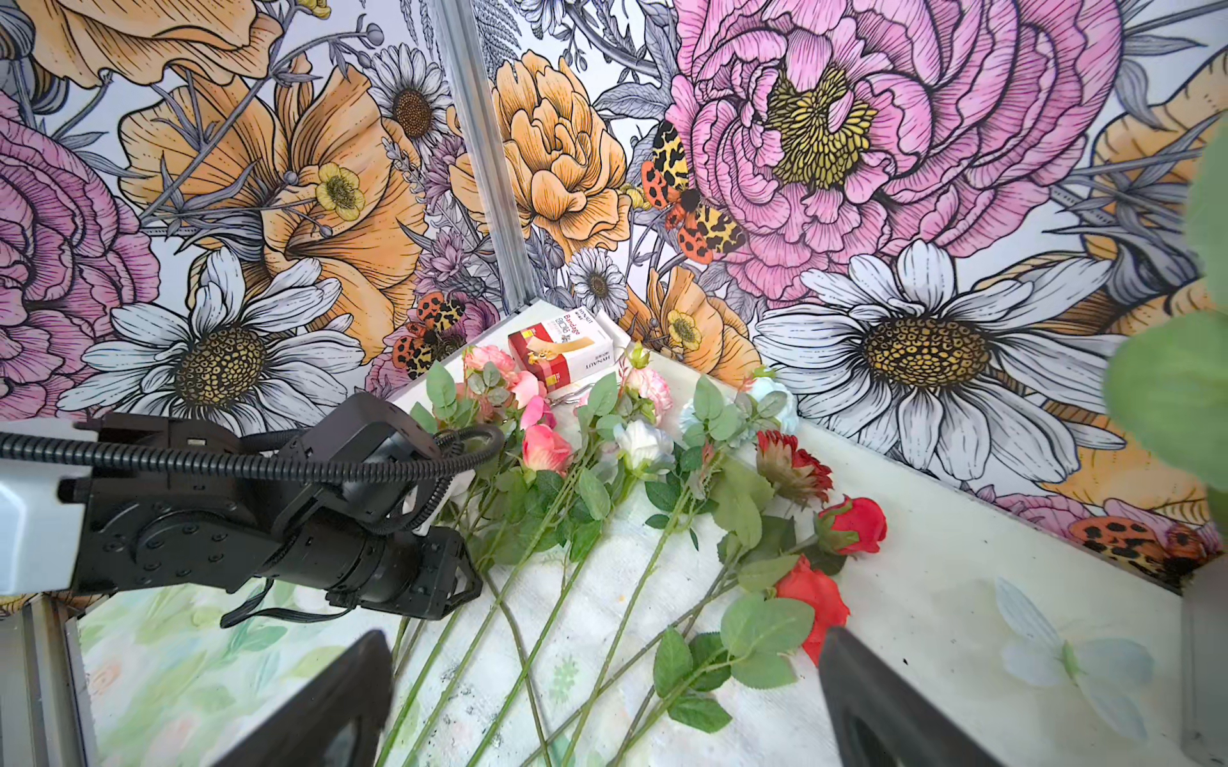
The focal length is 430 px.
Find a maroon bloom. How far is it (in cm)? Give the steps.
Pixel: (794, 469)
Edge pixels: (774, 485), (806, 451)
Apparent span = √((806 − 774)² + (485 − 451)²) = 47 px
Real span ≈ 5.0 cm
Depth = focal length × real span ÷ apparent span = 430 × 5.0 ÷ 47 = 45.7 cm
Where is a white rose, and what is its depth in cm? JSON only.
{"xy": [641, 440], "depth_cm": 47.8}
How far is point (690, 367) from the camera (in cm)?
62.8
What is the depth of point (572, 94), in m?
0.53
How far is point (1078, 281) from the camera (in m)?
0.33
